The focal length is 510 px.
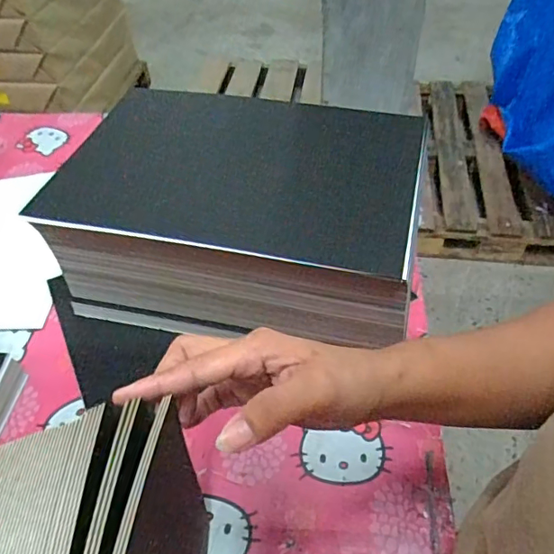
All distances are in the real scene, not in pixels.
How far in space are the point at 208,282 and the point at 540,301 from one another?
1431 mm

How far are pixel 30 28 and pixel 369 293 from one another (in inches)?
70.51

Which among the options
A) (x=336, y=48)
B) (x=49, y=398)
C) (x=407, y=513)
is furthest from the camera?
(x=336, y=48)

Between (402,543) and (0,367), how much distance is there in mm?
425

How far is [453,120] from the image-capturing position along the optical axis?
2.002 metres

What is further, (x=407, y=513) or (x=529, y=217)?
(x=529, y=217)

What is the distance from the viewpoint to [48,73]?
188.3 centimetres

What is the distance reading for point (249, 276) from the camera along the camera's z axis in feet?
1.632

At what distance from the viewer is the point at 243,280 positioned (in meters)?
0.505

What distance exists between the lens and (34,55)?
1.820 meters

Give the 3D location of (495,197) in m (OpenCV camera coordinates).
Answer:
(0.750, -0.272, 1.736)

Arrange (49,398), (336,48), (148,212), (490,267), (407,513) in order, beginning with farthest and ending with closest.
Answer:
(490,267)
(336,48)
(148,212)
(49,398)
(407,513)

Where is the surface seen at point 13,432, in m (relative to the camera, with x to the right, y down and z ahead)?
(-0.267, 0.158, 0.519)

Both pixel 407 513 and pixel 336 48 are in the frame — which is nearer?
pixel 407 513

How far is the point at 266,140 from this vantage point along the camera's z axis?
2.015ft

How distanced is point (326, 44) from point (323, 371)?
1390mm

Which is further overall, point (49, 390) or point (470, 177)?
point (470, 177)

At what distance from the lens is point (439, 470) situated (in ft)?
1.537

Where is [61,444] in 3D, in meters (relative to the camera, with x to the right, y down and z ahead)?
(-0.102, 0.079, 0.242)

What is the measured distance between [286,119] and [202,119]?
0.105 m

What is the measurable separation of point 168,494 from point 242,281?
204 mm

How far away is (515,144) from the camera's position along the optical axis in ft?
5.839

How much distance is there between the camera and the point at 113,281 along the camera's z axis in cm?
56.3
